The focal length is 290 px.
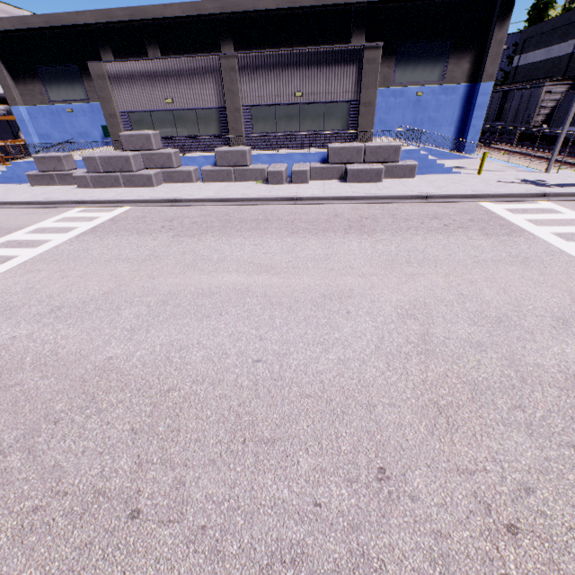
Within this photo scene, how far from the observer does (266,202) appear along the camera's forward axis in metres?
13.7

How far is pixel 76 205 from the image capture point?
48.1 ft

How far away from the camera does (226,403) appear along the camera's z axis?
425cm

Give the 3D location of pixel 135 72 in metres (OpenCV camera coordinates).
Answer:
(-9.10, -12.86, 17.19)

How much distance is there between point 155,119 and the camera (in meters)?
18.5

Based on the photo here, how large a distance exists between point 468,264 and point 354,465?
6509mm

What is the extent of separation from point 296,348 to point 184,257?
529 centimetres

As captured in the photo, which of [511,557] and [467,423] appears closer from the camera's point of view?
[511,557]

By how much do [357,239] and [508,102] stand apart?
3928cm

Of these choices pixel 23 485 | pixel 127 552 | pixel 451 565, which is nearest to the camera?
pixel 451 565

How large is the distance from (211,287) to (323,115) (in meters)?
15.3

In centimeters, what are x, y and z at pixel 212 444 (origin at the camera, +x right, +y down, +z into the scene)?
(-97, 203, 373)

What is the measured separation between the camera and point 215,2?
20.7m

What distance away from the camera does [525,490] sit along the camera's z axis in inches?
124

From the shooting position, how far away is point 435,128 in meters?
24.3

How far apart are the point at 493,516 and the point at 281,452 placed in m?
2.31

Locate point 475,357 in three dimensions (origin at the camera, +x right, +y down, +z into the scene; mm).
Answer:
(3179, 1176, 4855)

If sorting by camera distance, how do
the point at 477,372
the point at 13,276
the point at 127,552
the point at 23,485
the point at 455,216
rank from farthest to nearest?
the point at 455,216
the point at 13,276
the point at 477,372
the point at 23,485
the point at 127,552

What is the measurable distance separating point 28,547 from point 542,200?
17.8 m

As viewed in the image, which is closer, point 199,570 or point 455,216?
point 199,570

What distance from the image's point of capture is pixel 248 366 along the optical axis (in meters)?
4.88

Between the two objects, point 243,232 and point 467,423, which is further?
point 243,232

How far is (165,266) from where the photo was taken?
27.3 feet
